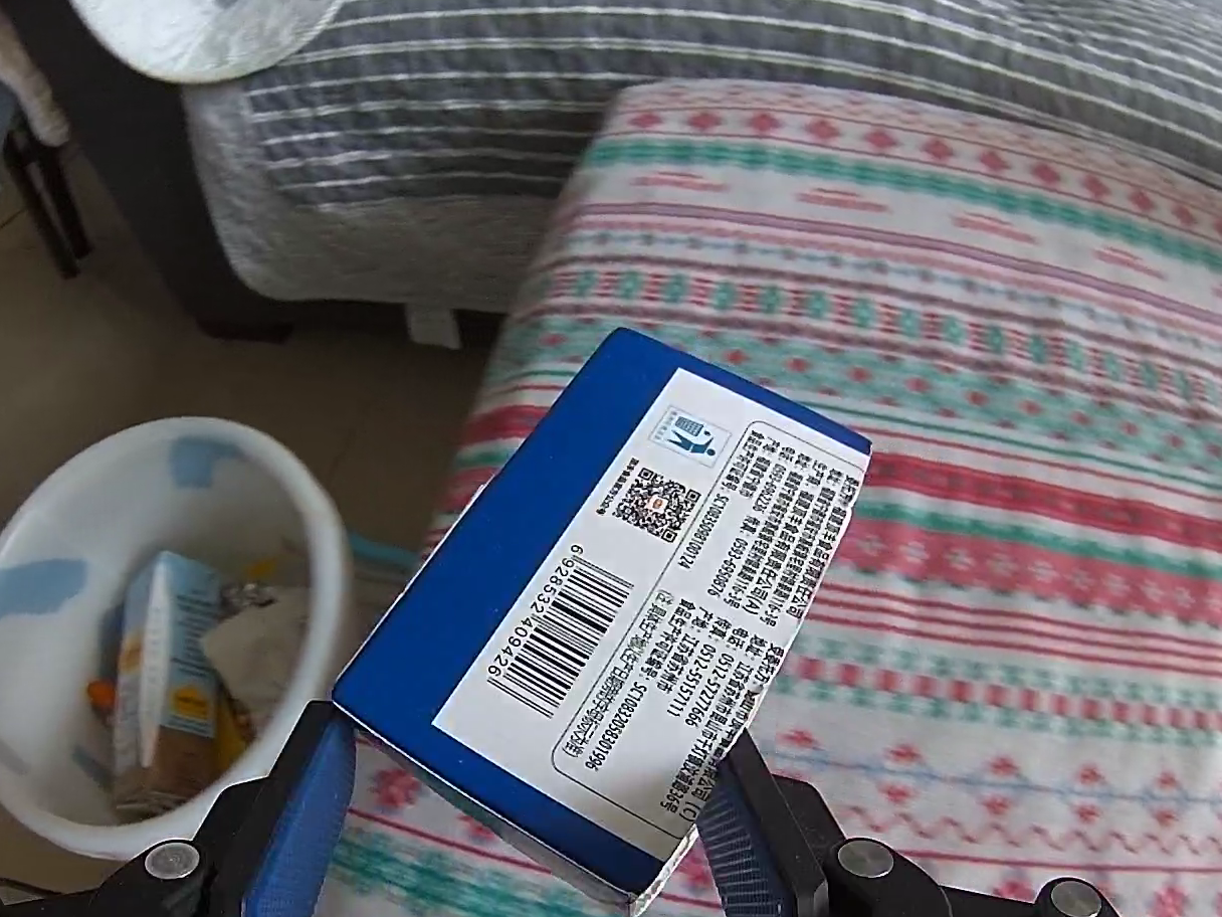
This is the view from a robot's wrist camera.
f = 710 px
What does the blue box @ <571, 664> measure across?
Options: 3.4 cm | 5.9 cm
5.9 cm
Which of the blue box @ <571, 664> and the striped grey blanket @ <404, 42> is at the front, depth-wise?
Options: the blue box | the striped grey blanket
the blue box
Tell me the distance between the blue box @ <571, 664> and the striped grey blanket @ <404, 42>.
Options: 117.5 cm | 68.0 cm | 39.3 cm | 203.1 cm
39.3 cm
